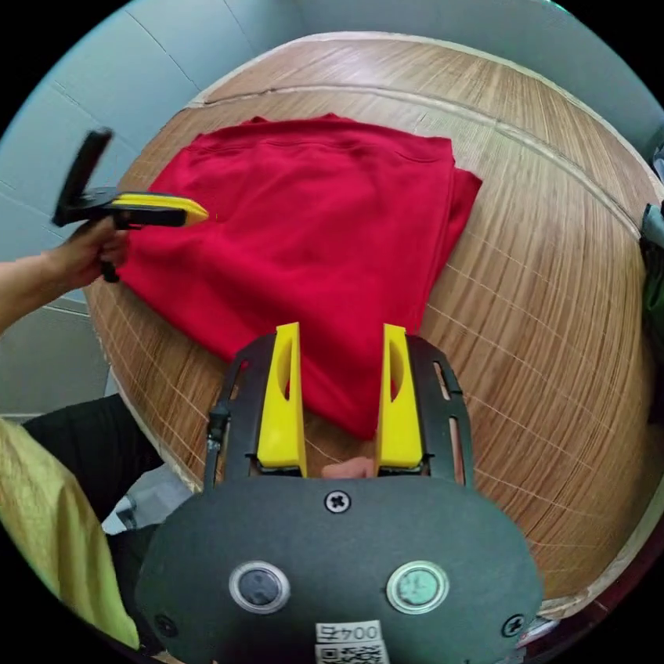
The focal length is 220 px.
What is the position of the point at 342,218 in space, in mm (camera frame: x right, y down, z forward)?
(10, -116, 205)

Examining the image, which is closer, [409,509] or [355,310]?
[409,509]

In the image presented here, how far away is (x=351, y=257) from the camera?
200mm

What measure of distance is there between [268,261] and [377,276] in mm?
113

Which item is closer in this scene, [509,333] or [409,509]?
[409,509]

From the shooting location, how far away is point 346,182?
0.701 feet

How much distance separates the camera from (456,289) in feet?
0.635

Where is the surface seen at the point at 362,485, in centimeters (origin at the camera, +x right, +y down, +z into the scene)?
(0.7, 4.0, 4.7)

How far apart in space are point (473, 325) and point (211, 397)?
299 millimetres

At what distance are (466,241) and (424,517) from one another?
0.245m

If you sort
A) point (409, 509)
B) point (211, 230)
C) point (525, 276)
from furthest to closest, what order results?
point (211, 230)
point (525, 276)
point (409, 509)

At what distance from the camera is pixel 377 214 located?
0.201 meters

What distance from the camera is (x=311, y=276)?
203 mm

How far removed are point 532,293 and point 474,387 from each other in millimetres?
124

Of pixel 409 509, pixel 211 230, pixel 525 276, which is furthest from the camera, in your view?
pixel 211 230

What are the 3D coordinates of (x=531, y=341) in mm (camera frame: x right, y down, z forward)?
(205, 9, 164)

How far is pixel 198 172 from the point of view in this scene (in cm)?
28.9

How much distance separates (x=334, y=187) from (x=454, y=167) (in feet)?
0.464

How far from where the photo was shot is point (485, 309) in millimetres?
183

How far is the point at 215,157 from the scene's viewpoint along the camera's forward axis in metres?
0.294

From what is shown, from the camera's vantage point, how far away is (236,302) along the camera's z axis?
21.5 centimetres

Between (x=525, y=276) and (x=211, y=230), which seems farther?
(x=211, y=230)

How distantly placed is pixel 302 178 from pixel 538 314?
0.316m
